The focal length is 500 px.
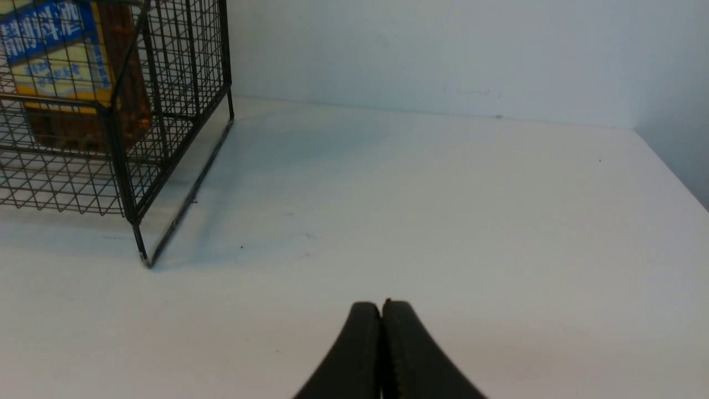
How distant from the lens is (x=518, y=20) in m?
0.549

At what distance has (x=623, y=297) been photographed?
1.218 ft

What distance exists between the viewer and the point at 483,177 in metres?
0.503

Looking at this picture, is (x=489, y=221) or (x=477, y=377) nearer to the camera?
(x=477, y=377)

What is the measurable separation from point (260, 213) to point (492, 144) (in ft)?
0.941

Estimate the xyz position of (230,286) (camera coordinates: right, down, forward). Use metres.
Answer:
(-0.092, 0.053, 0.345)

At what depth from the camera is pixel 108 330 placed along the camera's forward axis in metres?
0.305

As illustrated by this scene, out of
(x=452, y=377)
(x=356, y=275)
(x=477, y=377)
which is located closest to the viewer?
(x=452, y=377)

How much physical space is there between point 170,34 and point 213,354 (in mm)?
305

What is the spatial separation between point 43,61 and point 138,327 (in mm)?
216

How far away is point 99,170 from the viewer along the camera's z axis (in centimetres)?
44.9

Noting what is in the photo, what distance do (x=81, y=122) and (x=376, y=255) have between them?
0.261 m

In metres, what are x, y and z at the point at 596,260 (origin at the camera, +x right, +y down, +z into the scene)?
(0.186, 0.042, 0.407)

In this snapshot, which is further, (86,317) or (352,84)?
(352,84)

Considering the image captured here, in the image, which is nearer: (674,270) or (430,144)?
(674,270)

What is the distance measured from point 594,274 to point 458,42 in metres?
0.303

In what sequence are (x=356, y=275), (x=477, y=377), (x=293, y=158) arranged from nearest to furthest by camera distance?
(x=477, y=377), (x=356, y=275), (x=293, y=158)

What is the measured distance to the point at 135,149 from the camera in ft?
1.290

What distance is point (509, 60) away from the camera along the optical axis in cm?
57.6

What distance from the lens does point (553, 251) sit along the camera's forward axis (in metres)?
0.412

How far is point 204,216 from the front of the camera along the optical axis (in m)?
0.408

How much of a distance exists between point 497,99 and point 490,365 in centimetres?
38.3

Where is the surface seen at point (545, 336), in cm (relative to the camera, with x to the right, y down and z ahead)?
(11.9, 8.4, 33.2)
